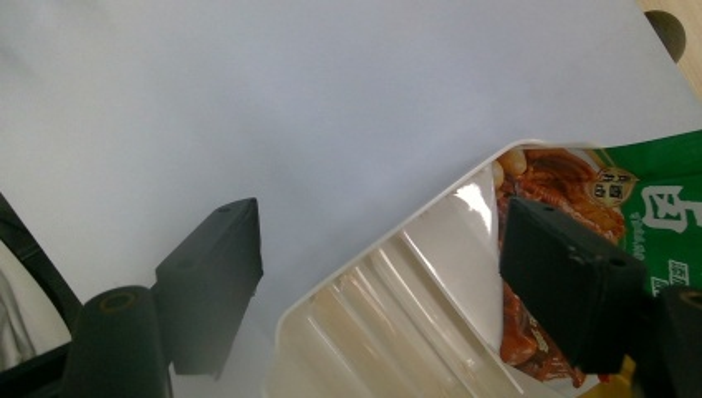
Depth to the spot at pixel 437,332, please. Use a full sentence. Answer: The distance between the lens and the spot at pixel 437,332 is 0.283 meters.
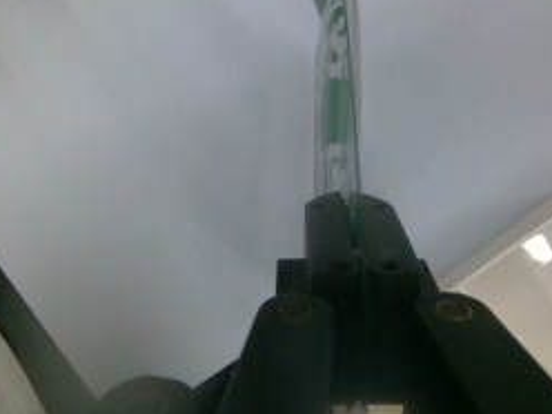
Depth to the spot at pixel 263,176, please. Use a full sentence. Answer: The distance between the lens and the spot at pixel 263,176 is 0.324 meters.
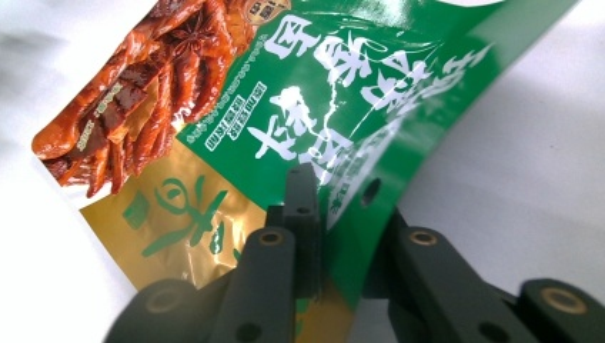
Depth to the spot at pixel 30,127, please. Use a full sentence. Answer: The distance between the lens and the spot at pixel 30,127 is 0.204 meters.
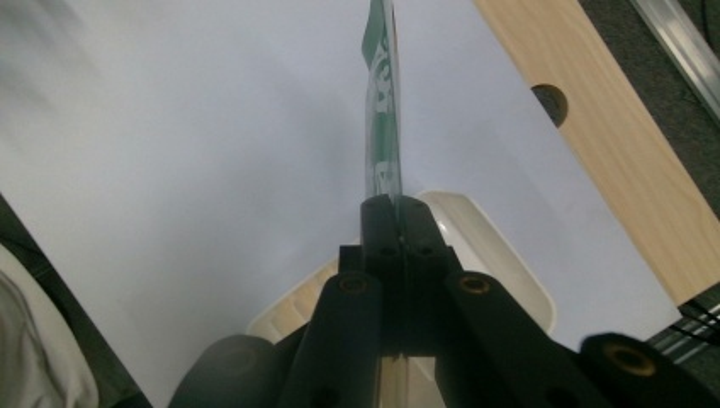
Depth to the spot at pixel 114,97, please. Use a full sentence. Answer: The distance between the lens and the spot at pixel 114,97 is 0.368 meters.
